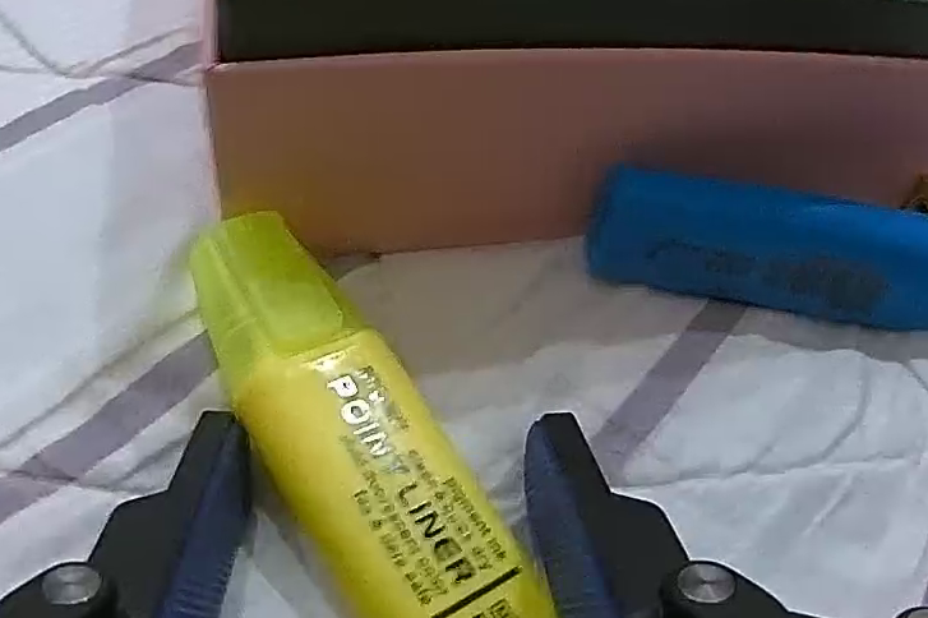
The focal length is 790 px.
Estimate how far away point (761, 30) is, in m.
0.119
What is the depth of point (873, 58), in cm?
12.6
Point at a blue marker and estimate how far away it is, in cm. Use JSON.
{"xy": [797, 256], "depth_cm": 13.2}
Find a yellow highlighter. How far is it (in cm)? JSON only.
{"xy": [401, 530], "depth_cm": 9.8}
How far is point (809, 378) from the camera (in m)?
0.133
